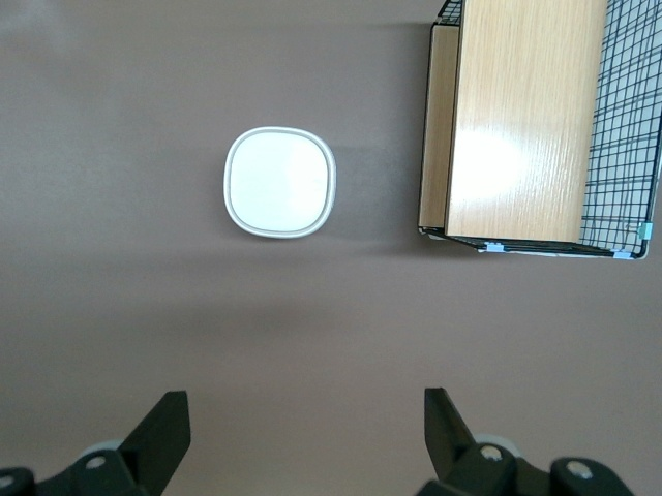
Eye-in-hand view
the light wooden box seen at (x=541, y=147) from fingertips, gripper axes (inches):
9.4 right / 5.1 up / 12.2 forward
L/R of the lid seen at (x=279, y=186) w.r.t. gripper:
left
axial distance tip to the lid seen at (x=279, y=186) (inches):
12.9
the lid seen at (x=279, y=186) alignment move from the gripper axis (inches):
2.3 left / 3.4 up
